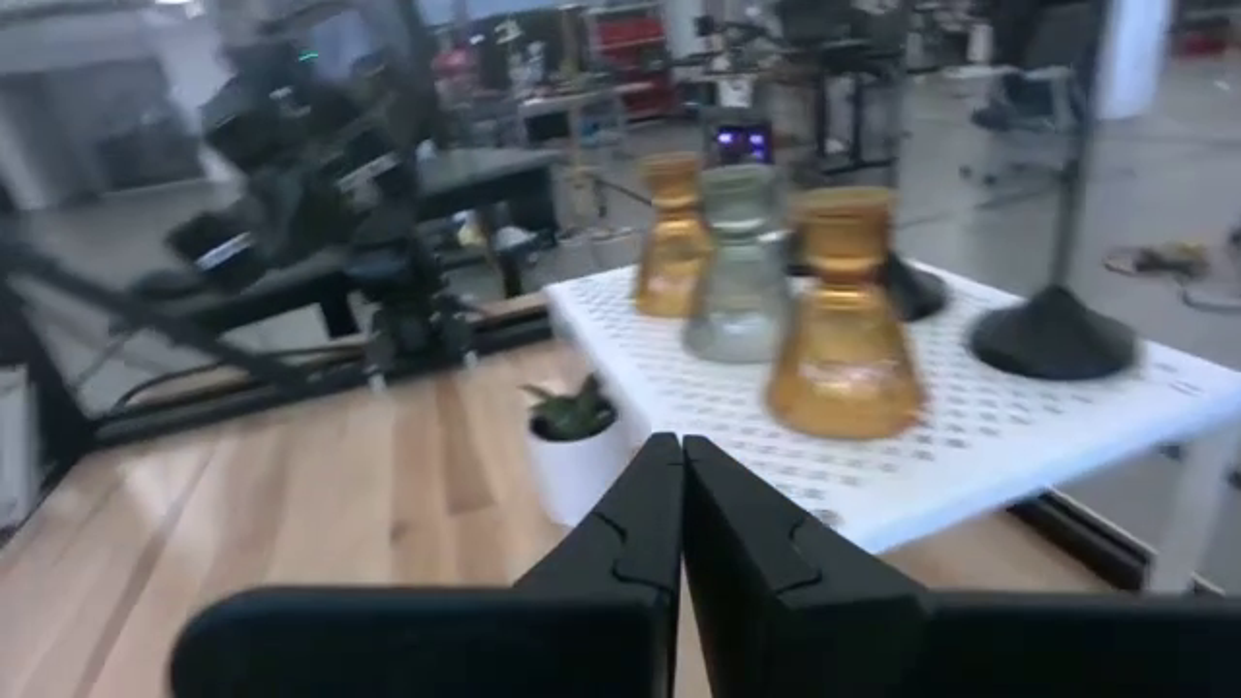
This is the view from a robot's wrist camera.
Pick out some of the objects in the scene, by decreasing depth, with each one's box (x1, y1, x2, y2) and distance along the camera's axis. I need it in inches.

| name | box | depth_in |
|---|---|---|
| black office chair | [960, 2, 1096, 186] | 150.8 |
| white potted plant | [522, 374, 628, 527] | 16.8 |
| amber glass vase | [634, 153, 710, 318] | 15.7 |
| black cone stand | [880, 252, 946, 322] | 13.6 |
| clear glass vase | [683, 165, 791, 363] | 12.8 |
| black cone stand | [970, 2, 1136, 380] | 11.0 |
| amber glass vase | [766, 186, 923, 438] | 10.0 |
| white perforated platform | [547, 268, 1241, 553] | 9.5 |

